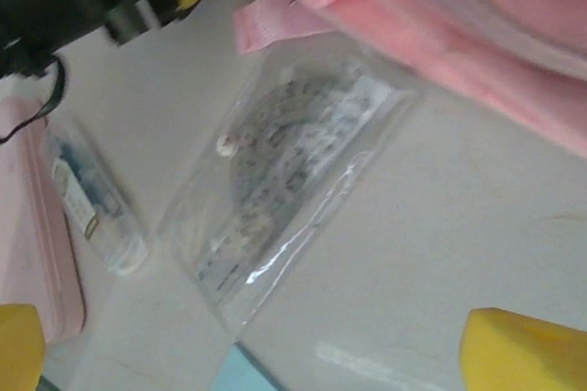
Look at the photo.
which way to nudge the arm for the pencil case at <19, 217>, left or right left
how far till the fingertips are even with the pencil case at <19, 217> approximately 25.8 cm
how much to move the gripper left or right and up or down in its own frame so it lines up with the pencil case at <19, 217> left by 18.3 cm; down by 14.9 cm
